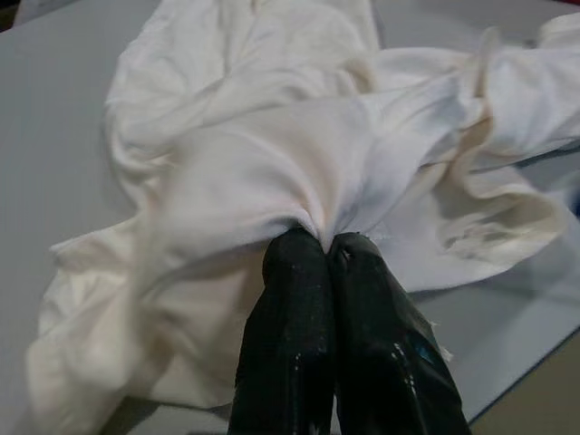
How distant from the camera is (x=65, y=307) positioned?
7.46 inches

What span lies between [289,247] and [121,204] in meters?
0.222

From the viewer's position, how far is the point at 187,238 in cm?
10.3

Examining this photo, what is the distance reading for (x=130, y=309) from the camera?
0.152 m

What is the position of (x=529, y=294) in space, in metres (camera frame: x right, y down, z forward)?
(0.119, 0.038, 0.183)

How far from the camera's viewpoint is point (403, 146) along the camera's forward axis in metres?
0.147

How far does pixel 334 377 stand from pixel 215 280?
2.11 inches

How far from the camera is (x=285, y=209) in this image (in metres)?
0.095

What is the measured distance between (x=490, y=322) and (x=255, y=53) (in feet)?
0.912

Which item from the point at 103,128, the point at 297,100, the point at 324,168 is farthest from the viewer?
the point at 103,128

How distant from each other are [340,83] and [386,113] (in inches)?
3.79

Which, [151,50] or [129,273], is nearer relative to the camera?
[129,273]

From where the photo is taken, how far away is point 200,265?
10.4 cm

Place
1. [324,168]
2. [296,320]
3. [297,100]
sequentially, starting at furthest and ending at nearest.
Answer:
[297,100] > [324,168] > [296,320]

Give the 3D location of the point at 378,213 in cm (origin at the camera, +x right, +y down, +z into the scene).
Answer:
(3.1, -0.2, 13.5)

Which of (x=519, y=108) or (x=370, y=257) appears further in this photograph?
(x=519, y=108)

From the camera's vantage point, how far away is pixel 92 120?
0.332 m

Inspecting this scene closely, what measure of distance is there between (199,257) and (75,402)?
11.4cm

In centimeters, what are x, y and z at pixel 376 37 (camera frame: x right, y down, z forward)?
(7.2, -15.8, 31.4)

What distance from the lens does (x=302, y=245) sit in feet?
0.270

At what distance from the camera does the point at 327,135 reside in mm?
116

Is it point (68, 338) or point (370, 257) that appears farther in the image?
point (68, 338)
